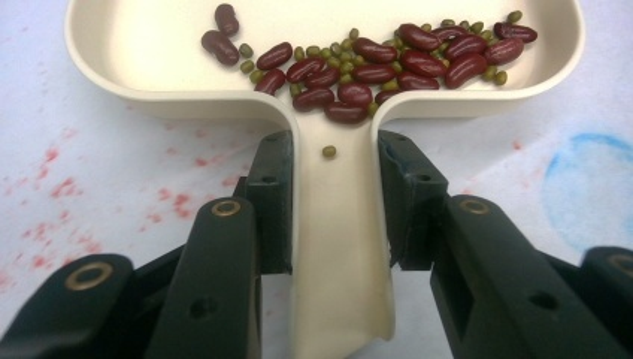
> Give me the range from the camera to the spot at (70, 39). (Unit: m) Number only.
0.093
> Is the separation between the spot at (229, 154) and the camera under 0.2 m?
Yes.
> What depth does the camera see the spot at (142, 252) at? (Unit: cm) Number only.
11.4
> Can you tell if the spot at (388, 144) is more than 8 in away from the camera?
No.
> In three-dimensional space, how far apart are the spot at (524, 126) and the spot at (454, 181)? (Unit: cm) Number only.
3.8
